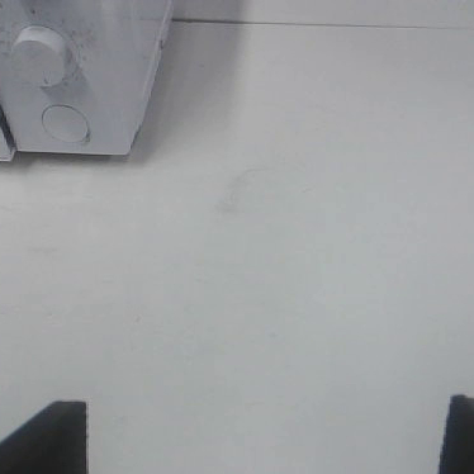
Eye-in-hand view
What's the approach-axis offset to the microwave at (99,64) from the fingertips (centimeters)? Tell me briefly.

Looks like 37.9 cm.

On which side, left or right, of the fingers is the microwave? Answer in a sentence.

Pretty sure it's left.

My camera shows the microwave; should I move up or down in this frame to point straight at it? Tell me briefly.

In the picture, up.

